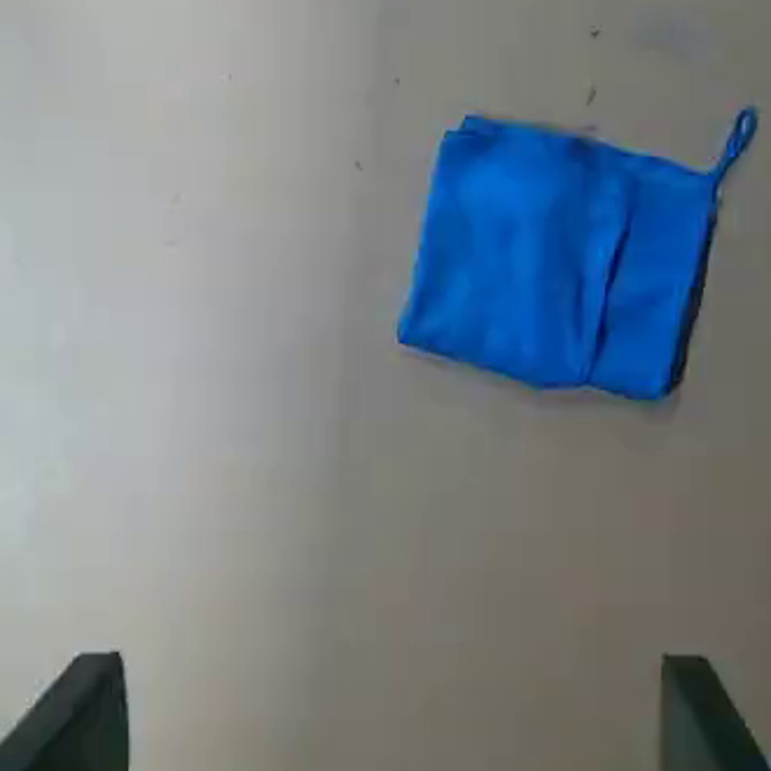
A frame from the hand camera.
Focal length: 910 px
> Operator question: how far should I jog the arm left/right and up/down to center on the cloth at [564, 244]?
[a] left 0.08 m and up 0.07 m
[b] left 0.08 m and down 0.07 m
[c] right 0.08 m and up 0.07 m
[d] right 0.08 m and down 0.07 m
[c]
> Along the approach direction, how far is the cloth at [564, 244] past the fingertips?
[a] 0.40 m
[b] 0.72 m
[a]
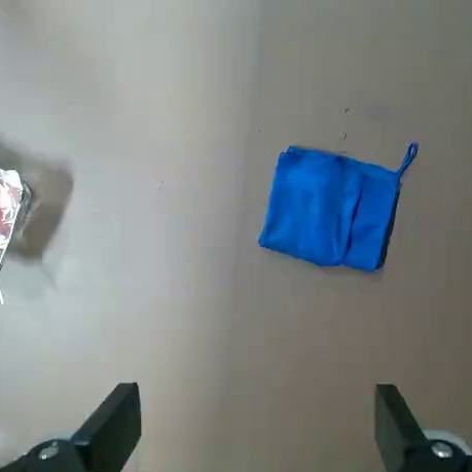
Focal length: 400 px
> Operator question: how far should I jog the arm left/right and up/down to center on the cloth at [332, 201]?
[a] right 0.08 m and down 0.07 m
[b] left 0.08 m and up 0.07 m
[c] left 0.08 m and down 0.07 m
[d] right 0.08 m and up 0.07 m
[d]
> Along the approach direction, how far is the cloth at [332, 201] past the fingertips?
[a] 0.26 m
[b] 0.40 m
[b]
